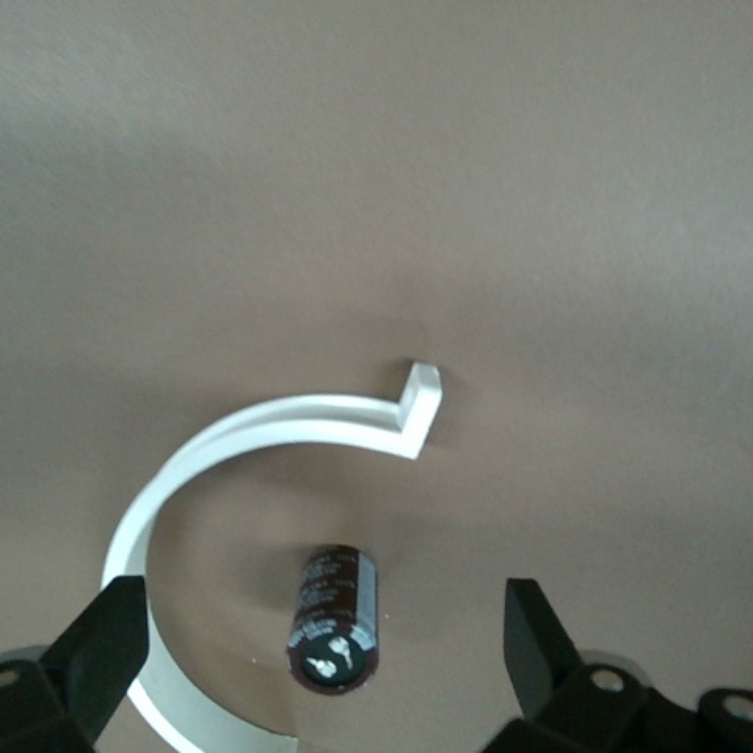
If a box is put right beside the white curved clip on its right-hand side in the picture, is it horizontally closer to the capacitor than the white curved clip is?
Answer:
yes
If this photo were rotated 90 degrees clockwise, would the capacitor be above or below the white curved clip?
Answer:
below
